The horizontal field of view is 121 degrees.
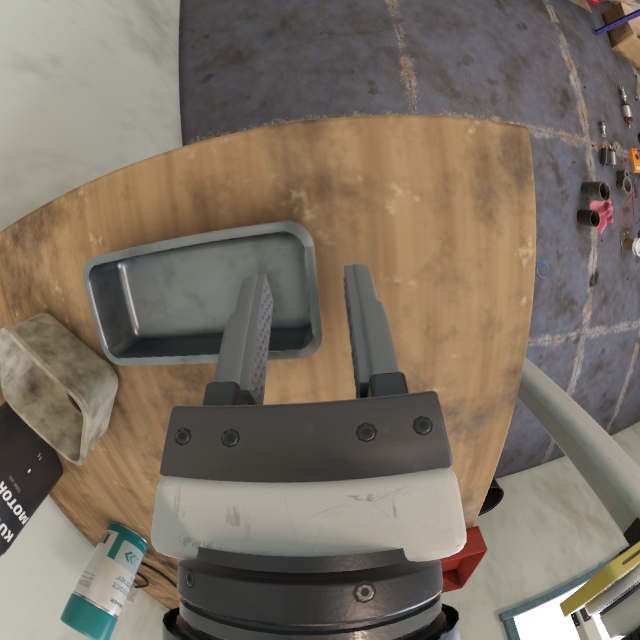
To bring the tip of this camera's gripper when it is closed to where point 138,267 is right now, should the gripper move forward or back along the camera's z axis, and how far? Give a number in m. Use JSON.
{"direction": "forward", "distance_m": 0.038}

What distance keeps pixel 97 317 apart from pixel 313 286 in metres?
0.128

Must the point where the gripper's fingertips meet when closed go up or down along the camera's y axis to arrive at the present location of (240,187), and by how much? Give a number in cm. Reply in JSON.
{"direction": "up", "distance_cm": 5.8}

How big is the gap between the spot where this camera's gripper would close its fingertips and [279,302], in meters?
0.048

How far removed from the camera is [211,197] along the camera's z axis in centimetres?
15.6

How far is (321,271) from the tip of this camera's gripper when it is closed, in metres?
0.043

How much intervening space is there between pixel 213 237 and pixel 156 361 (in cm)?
7.8

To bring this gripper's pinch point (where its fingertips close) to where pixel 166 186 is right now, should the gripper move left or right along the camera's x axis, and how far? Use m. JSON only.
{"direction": "left", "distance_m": 0.086}

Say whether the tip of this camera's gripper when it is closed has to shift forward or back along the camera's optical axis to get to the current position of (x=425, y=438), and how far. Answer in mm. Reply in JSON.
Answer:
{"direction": "back", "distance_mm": 68}

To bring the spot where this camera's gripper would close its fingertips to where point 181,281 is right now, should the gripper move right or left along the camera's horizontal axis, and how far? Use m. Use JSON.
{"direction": "left", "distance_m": 0.078}

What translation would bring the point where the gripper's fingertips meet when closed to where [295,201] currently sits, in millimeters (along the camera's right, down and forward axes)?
(-8, -49, 28)

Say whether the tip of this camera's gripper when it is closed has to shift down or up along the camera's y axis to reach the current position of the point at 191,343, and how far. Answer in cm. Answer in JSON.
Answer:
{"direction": "down", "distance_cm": 2.9}

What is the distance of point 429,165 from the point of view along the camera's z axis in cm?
14.7

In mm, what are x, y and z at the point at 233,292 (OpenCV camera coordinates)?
(-50, -16, 172)

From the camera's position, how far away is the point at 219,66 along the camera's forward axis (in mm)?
794

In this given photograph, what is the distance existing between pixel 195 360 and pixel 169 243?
2.45 inches

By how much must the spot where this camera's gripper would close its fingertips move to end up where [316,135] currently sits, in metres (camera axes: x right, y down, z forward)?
(0.004, -0.084, 0.015)

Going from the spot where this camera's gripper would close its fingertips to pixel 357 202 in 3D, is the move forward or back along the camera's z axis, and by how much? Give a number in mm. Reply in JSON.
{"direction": "forward", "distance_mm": 27}

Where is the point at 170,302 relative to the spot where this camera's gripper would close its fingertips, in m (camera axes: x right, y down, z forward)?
(-0.088, 0.005, 0.045)

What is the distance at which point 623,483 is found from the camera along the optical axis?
29.1 cm
